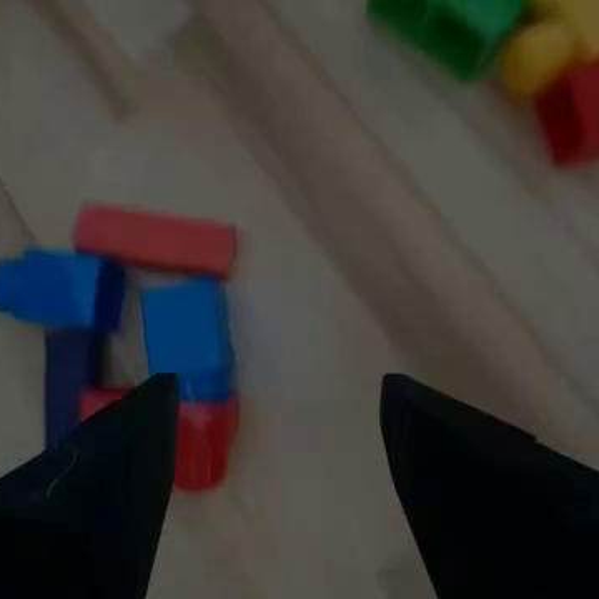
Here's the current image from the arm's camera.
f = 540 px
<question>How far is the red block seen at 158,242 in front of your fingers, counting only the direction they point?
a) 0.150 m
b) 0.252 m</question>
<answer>a</answer>
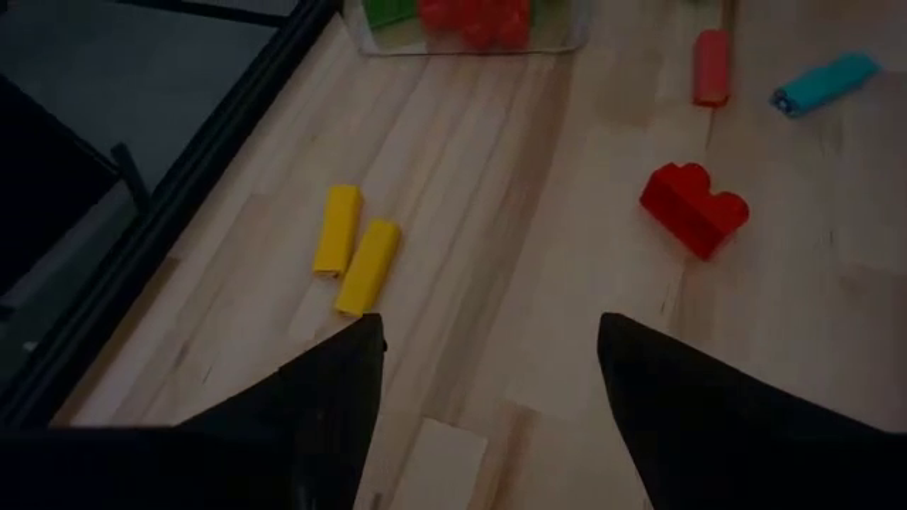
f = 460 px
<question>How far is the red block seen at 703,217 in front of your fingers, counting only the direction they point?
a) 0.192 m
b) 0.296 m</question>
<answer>a</answer>
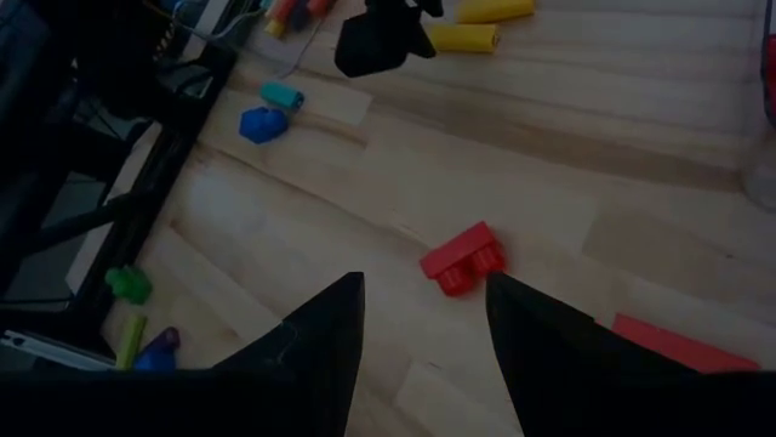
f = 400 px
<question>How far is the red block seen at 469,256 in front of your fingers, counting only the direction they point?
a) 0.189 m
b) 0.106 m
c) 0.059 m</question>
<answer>a</answer>
